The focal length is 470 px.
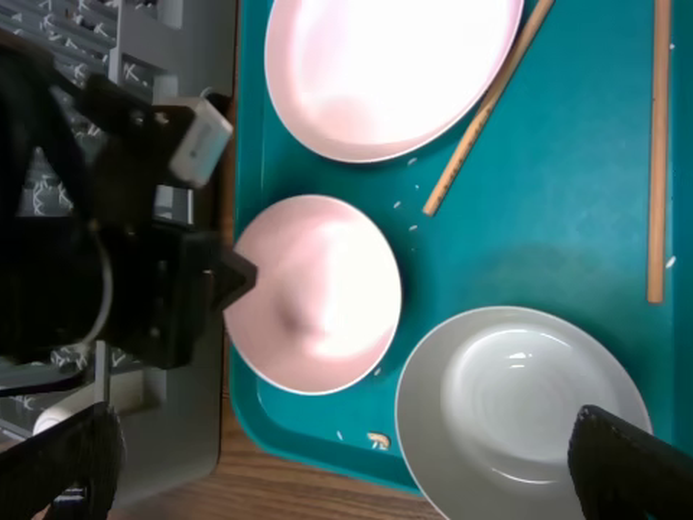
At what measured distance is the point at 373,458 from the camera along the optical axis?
0.31 m

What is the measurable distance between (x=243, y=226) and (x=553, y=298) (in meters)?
0.23

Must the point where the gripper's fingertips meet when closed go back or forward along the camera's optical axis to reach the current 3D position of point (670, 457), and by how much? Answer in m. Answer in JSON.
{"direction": "back", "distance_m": 0.025}

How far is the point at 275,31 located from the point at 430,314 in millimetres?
239

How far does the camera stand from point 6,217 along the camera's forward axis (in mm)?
161

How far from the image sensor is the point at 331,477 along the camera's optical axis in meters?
0.34

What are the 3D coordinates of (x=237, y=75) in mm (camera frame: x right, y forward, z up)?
(-93, 395, 156)

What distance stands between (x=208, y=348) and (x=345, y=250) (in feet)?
0.48

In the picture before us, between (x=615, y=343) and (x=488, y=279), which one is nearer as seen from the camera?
(x=615, y=343)

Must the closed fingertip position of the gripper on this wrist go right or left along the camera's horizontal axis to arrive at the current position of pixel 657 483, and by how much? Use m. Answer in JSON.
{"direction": "right", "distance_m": 0.047}

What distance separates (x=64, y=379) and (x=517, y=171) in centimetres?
43.0

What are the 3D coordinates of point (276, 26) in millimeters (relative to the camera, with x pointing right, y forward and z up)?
(-53, 351, 176)

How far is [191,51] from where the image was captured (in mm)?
363

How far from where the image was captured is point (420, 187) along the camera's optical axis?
0.30m

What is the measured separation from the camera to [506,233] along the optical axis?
0.28 meters

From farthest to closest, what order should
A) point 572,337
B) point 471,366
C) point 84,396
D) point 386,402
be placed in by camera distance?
1. point 84,396
2. point 386,402
3. point 471,366
4. point 572,337

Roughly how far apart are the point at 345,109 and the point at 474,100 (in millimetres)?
96

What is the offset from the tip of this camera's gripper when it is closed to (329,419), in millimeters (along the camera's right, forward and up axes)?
(-11, 239, -79)

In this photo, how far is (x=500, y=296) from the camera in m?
0.28

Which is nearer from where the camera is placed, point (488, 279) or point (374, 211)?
point (488, 279)

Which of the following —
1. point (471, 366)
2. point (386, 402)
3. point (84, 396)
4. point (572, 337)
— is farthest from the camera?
point (84, 396)

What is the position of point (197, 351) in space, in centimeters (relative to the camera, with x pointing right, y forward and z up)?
(-11.9, 37.3, -7.3)

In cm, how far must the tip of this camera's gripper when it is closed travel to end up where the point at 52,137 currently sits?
14.2

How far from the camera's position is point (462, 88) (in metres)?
0.29

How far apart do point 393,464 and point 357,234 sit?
0.15 m

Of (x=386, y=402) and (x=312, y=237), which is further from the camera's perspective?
(x=312, y=237)

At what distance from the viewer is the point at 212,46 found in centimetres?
37.9
